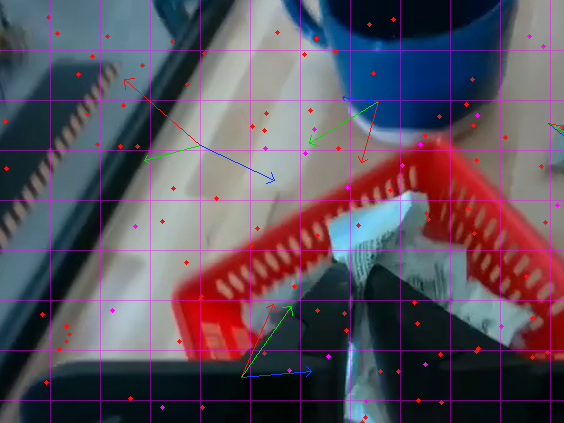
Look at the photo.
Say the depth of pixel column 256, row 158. Approximately 11.2 inches.
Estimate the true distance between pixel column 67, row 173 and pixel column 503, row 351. Approximately 76.8 inches.
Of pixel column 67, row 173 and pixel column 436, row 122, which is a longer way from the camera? Pixel column 67, row 173.
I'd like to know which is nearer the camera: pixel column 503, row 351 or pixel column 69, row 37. Pixel column 503, row 351.
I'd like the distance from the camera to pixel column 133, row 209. Approximately 11.9 inches.
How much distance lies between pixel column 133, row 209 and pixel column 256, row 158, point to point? Approximately 4.1 inches.
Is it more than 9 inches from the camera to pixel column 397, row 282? No.
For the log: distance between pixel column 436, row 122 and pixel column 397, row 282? Approximately 6.2 inches.
